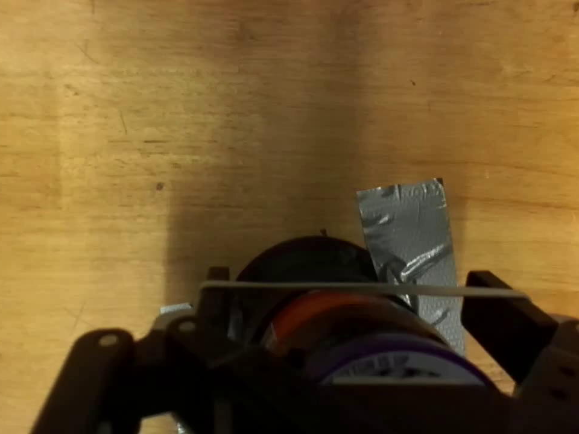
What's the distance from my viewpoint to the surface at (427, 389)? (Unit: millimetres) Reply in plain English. That's 92 mm.
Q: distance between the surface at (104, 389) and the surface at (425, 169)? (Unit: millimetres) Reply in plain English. ~202 mm
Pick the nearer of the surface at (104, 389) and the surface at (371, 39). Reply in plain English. The surface at (104, 389) is closest.
